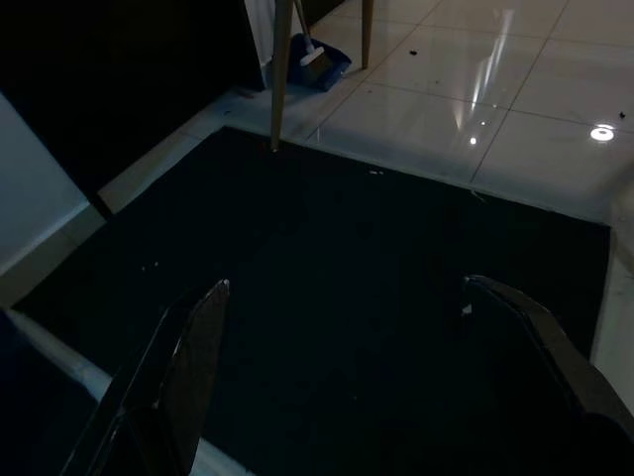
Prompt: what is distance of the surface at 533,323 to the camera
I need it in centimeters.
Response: Roughly 8.0 cm.

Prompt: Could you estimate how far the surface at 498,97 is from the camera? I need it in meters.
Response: That's 1.406 m.

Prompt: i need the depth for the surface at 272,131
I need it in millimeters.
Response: I'd say 1313 mm.

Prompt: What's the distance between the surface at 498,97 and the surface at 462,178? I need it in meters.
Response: Around 0.447 m.

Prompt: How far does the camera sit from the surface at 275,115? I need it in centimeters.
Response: It's roughly 127.2 cm from the lens.

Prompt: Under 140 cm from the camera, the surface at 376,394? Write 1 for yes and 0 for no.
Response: 1

